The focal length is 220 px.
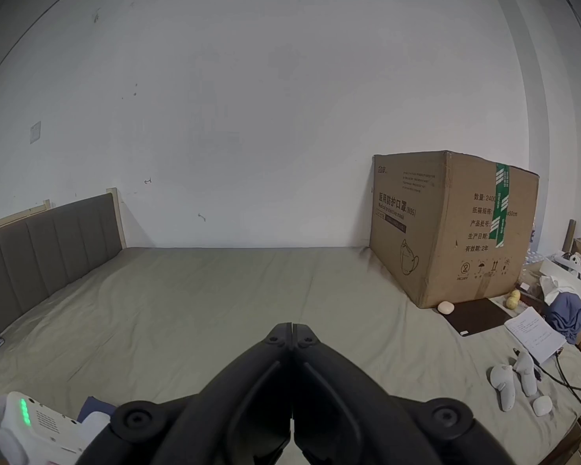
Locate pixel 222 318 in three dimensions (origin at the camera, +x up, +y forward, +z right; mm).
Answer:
(-255, 613, -202)

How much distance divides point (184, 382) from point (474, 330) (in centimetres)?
79.0

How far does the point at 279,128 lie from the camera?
105.2 cm

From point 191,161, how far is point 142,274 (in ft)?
2.08

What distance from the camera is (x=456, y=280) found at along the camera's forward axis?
1.977 ft

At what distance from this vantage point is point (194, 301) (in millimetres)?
688

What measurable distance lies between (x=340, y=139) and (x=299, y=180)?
0.30 metres

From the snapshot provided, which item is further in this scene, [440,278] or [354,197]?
[354,197]

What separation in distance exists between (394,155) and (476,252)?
0.51m

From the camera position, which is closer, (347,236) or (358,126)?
(358,126)

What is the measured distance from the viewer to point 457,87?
3.028ft

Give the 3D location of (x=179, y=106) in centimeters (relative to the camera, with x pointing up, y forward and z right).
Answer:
(68.5, 100.3, -60.7)

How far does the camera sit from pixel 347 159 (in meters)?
1.10

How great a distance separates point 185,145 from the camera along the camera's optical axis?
3.506ft

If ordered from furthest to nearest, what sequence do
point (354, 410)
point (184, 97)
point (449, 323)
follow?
point (184, 97)
point (449, 323)
point (354, 410)

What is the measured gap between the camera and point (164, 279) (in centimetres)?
82.5

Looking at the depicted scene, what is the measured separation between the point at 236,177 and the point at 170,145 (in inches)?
16.93

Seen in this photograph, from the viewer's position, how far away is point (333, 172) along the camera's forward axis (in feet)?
3.67

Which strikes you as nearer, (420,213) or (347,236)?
(420,213)

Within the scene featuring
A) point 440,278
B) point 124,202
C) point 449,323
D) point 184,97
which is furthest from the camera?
point 124,202

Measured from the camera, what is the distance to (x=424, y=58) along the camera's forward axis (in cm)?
89.0

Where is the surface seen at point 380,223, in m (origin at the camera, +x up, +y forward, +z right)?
(0.045, 1.050, 0.443)

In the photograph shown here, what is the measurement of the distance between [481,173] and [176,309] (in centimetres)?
104.7
